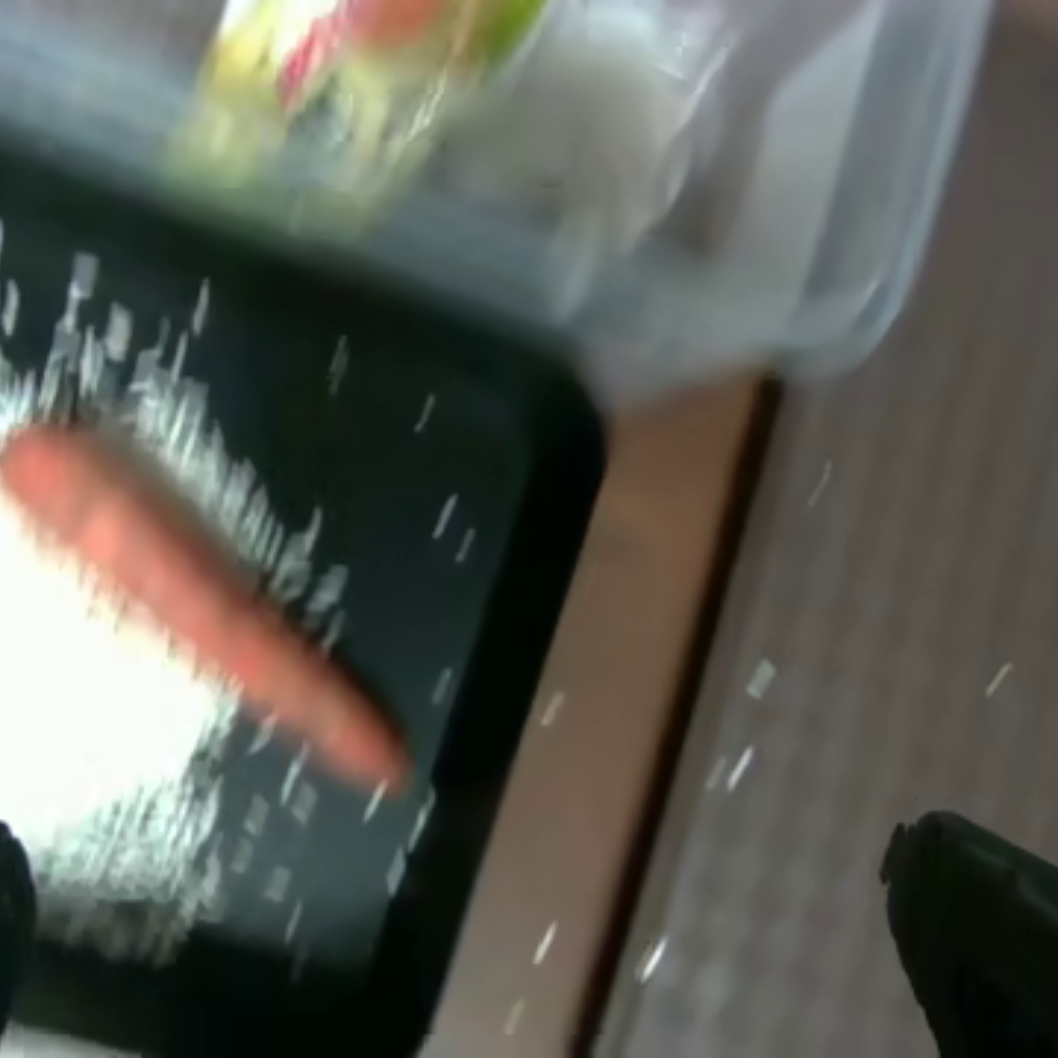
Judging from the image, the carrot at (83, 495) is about 5 inches long.
